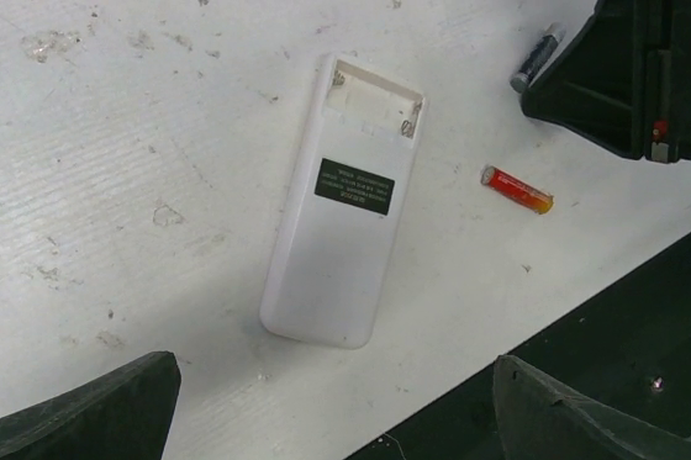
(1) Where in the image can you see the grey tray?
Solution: no grey tray in this image
